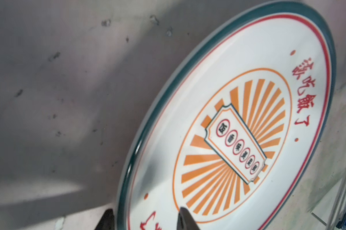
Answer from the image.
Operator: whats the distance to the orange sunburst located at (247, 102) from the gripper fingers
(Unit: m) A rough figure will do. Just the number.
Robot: 0.09
